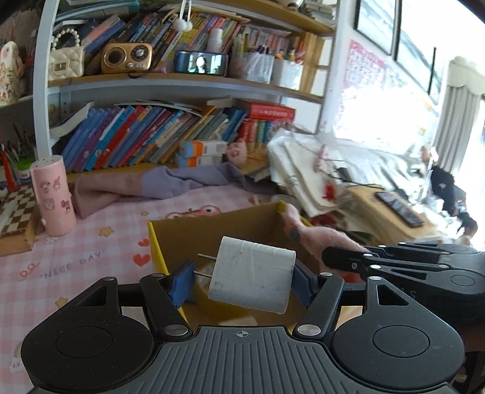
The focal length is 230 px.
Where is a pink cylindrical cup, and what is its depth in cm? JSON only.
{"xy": [53, 195], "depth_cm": 33.4}
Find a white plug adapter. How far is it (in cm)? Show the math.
Pixel: (253, 279)
Edge pixels: (213, 267), (291, 284)
Apparent span = √((291 - 213)² + (284 - 267)²) = 80 px
True span ≈ 4.6 cm
Depth = focal length × true span / apparent span = 230 × 4.6 / 80 = 13.2 cm
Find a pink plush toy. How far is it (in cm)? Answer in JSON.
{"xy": [321, 239], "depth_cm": 18.9}
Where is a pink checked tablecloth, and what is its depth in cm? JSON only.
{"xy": [76, 258], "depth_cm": 33.9}
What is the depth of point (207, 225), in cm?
34.7
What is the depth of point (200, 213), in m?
0.55
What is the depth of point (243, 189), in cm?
69.2
